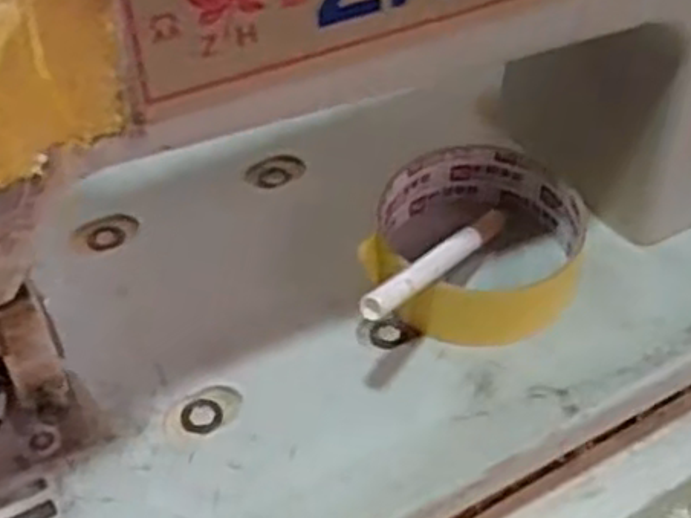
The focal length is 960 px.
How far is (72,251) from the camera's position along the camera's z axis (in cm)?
39.6

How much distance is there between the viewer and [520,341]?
0.359 m

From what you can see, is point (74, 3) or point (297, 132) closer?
point (74, 3)

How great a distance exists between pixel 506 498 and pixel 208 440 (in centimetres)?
12.2

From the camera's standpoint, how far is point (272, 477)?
1.056ft

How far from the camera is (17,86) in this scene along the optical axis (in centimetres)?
20.4

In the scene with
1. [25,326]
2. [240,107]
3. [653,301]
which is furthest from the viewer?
[653,301]

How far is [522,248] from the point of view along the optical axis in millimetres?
389

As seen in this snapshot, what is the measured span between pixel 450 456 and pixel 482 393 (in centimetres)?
2.9

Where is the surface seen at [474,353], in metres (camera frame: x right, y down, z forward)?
(0.048, 0.035, 0.356)

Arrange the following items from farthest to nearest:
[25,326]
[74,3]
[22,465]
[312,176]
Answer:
1. [312,176]
2. [22,465]
3. [25,326]
4. [74,3]

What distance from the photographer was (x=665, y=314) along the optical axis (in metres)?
0.364

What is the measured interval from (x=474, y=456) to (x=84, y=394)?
0.452 ft

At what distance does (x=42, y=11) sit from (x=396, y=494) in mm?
188

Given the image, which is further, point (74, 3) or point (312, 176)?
point (312, 176)

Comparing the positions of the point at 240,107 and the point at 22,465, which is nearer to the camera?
the point at 240,107

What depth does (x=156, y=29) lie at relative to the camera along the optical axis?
8.87 inches

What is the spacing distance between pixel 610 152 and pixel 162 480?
8.32 inches

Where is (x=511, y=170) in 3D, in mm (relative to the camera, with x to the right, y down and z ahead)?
(68, -37, 393)

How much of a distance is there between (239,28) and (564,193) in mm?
187

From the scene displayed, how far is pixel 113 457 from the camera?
330 mm

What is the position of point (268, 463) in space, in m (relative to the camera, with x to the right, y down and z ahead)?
(-0.026, 0.068, 0.325)

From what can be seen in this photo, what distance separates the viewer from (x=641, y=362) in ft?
1.150
